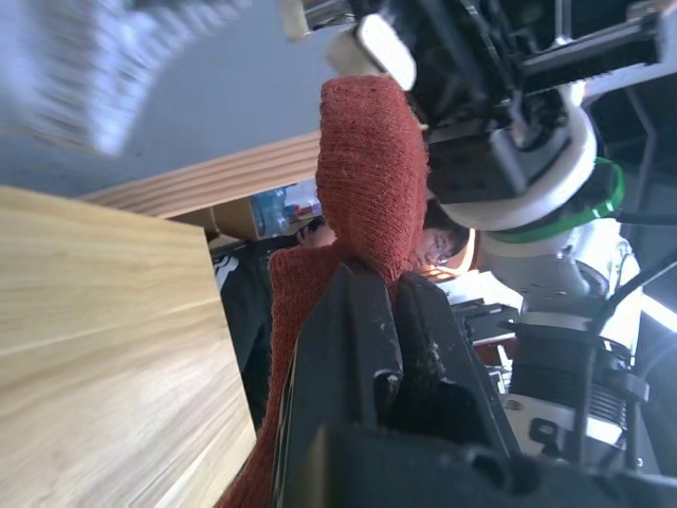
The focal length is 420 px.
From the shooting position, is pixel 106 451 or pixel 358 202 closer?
pixel 358 202

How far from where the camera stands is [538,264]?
21.6 centimetres

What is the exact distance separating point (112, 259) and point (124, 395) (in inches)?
4.84

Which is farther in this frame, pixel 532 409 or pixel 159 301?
pixel 159 301

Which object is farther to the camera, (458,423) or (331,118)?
(331,118)

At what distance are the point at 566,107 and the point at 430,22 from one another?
66mm

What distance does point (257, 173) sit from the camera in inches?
21.91

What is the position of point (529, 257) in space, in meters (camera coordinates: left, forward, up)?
(-0.098, 0.216, -0.002)

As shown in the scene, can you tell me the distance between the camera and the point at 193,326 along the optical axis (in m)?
0.427

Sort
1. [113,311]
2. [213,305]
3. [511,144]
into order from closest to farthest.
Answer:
[511,144] < [113,311] < [213,305]

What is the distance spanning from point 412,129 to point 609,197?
13.3 cm

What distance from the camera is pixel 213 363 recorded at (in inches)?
17.00

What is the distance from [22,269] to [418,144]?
0.993 ft

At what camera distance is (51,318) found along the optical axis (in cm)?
28.5

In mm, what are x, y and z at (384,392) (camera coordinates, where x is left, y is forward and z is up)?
(-6, 61, -20)

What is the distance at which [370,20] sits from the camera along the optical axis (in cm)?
11.7

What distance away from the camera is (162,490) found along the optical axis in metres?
0.298

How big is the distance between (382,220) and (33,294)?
0.964ft

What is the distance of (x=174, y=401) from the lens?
353mm

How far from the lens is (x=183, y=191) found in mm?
629

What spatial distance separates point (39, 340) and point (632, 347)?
35.8 centimetres

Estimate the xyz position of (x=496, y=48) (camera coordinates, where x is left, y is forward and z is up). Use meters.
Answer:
(-0.050, 0.133, 0.067)

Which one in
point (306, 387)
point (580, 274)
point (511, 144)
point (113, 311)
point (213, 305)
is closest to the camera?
point (306, 387)
